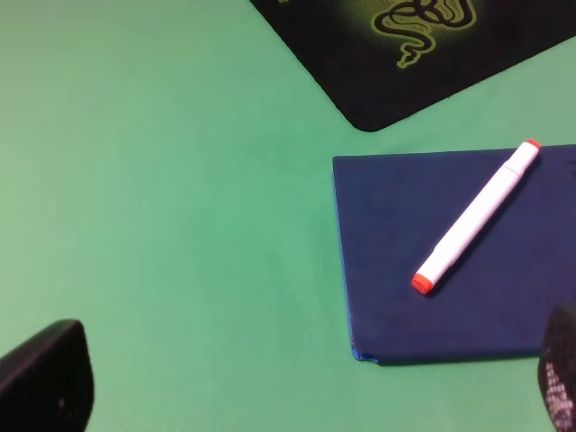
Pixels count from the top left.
- fingertips to the pen near (507, 177): 12.6 in
